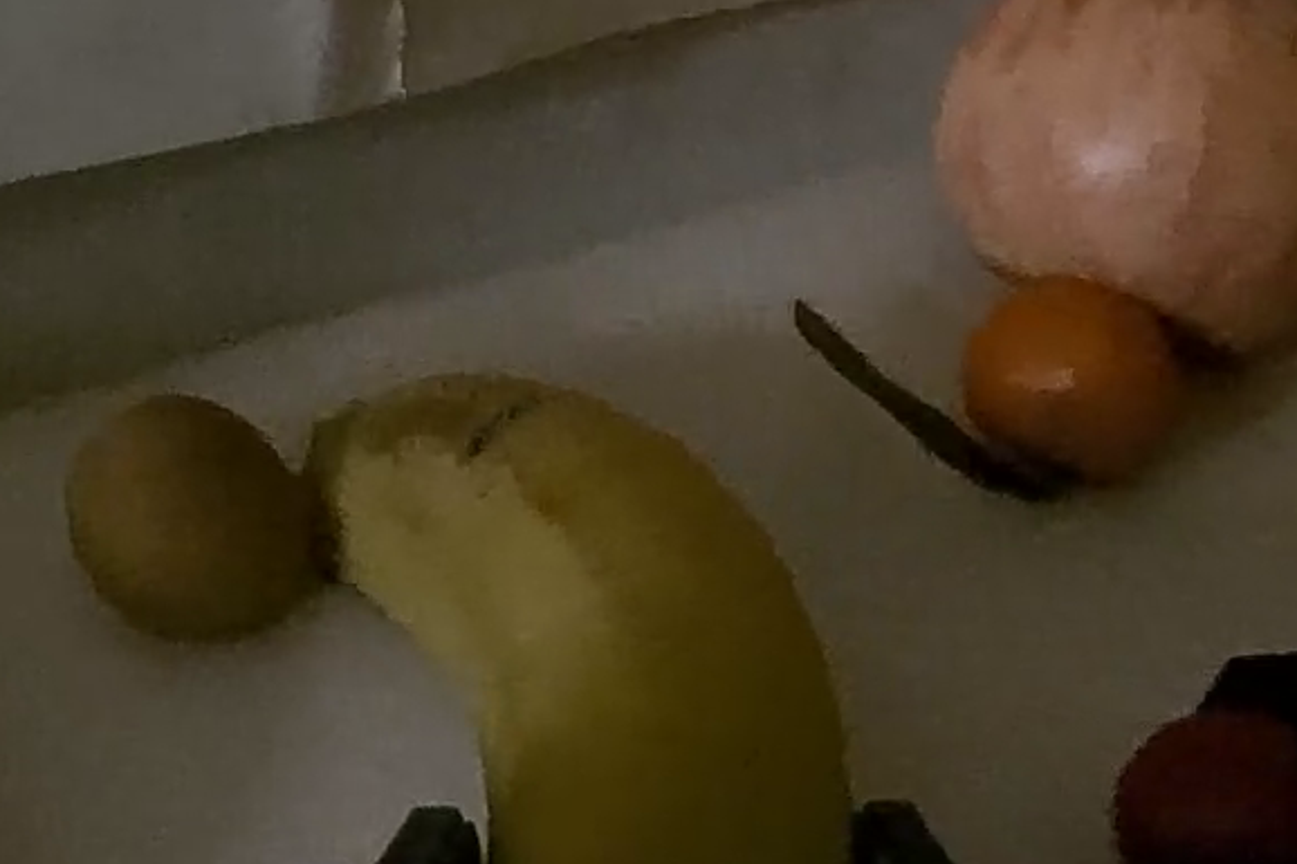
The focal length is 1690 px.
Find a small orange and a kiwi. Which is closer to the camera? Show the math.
Small orange: pixel (1073, 380), depth ≈ 21.8 cm
Kiwi: pixel (191, 519), depth ≈ 19.0 cm
Compare the depths: 19.0 < 21.8
Answer: kiwi
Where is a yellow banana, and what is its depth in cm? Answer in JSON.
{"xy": [624, 739], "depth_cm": 15.1}
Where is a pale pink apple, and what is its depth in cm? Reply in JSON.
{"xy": [1163, 144], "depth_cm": 21.6}
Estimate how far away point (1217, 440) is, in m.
0.240
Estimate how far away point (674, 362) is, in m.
0.243
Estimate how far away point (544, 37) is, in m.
0.238
